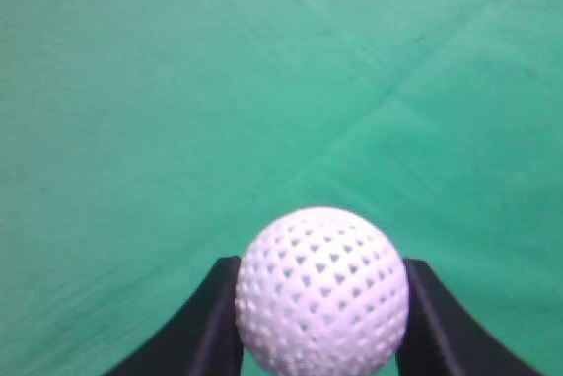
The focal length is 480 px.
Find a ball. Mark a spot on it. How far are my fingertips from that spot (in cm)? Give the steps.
Where the fingertips would meet: at (324, 299), depth ≈ 12.0 cm
Ball: at (320, 301), depth ≈ 8.9 cm
Forward = object depth - fingertip depth = 8.9 - 12.0 = -3.1 cm
Right of the fingertips ≈ -0.1 cm
Down from the fingertips ≈ -0.8 cm
Total distance = √(forward² + right² + down²) = √((-3.1)² + (-0.1)² + (-0.8)²) = 3.2 cm
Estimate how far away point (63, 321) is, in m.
0.224
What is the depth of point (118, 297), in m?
0.227
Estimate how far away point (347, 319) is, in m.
0.089
